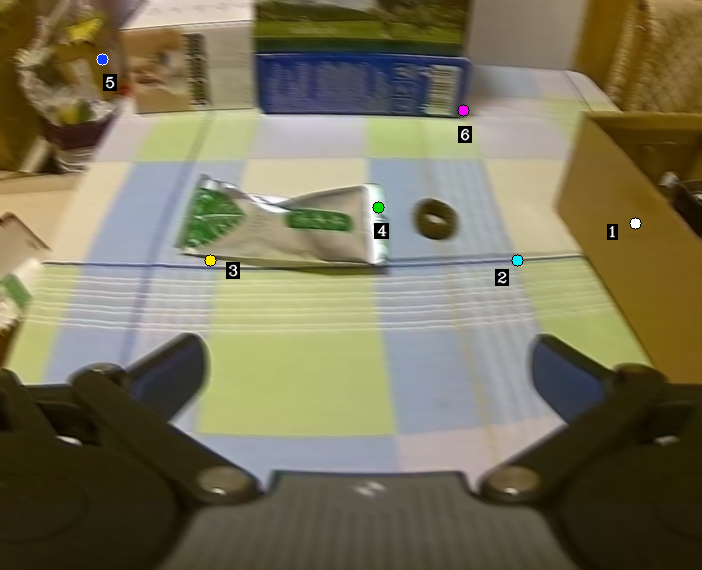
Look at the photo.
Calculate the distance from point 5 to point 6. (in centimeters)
90.9 centimeters
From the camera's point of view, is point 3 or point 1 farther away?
point 3
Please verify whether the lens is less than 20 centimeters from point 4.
nope
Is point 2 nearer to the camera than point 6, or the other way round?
point 2
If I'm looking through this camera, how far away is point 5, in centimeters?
101.4 centimeters
